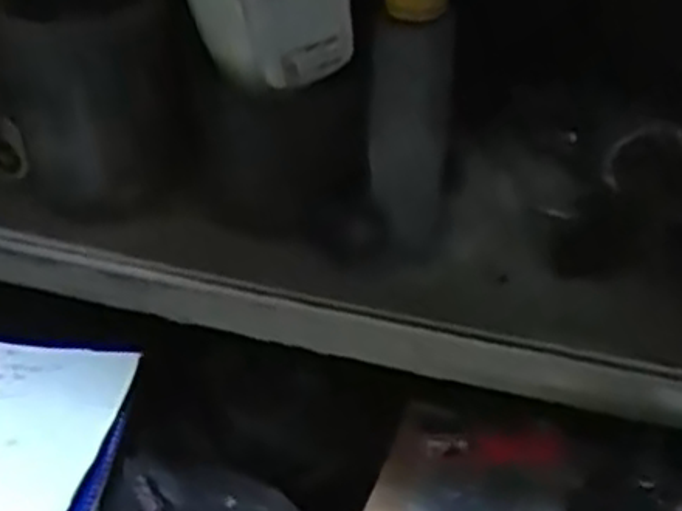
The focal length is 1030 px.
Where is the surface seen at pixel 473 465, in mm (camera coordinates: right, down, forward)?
(88, 140, 685)

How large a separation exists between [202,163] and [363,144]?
0.403 ft

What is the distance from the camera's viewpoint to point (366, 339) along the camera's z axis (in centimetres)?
75.1

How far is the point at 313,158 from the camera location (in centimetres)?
75.5

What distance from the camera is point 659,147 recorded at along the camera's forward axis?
0.732 meters

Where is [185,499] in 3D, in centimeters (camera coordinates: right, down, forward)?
(-12.1, 18.9, 78.0)

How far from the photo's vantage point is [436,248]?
0.770 meters

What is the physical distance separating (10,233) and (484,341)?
370 mm

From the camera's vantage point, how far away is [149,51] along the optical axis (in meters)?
0.749

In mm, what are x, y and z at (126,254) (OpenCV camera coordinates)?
(-167, -1, 790)

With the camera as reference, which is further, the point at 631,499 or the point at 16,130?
the point at 16,130

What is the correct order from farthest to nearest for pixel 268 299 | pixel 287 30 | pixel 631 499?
pixel 268 299
pixel 287 30
pixel 631 499

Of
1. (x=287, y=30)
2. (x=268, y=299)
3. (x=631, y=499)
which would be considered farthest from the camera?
(x=268, y=299)

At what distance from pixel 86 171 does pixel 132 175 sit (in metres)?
0.039

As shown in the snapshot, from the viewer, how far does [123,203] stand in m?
0.795

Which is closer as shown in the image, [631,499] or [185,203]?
[631,499]

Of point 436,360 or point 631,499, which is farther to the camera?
point 436,360

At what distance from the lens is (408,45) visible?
708mm

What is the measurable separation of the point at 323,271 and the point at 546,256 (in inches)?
6.64

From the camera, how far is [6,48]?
720mm

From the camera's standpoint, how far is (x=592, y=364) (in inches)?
27.74

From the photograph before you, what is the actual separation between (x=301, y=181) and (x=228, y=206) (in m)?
0.062

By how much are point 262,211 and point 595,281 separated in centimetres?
25.1
